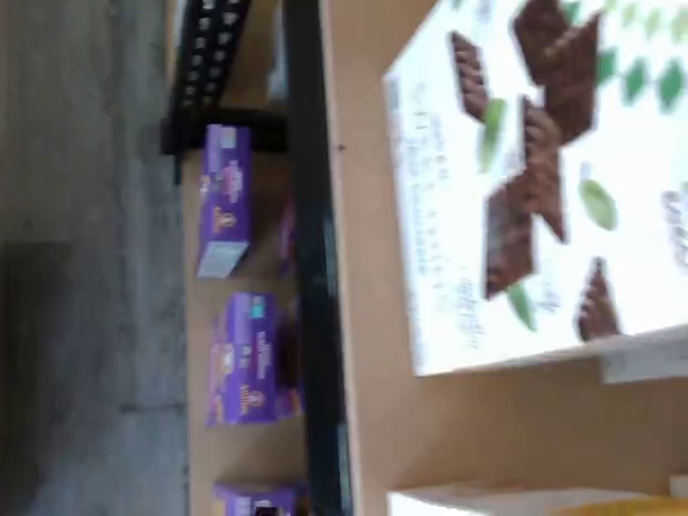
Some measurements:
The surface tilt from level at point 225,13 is 89 deg.
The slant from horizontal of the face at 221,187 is 11 deg.
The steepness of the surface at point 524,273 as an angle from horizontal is 90 deg.
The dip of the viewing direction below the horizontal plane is 68 deg.
